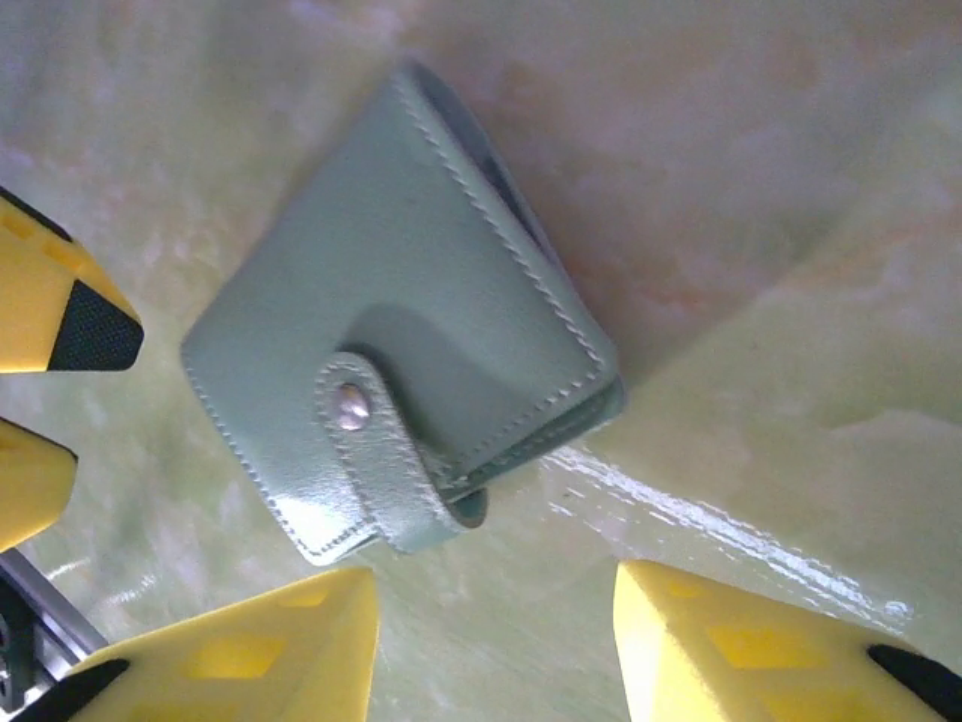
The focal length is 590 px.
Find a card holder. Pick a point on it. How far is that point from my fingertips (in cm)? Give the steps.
Where the fingertips would meet: pixel (496, 591), depth ≈ 9.3 cm
Card holder: pixel (402, 346), depth ≈ 11.7 cm
Forward = object depth − fingertip depth = 11.7 − 9.3 = 2.4 cm
Right of the fingertips ≈ -1.8 cm
Down from the fingertips ≈ -4.0 cm
Total distance = √(forward² + right² + down²) = √(2.4² + (-1.8)² + (-4.0)²) = 5.0 cm
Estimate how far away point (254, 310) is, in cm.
13.9
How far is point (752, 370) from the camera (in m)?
0.104
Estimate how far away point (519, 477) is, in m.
0.132
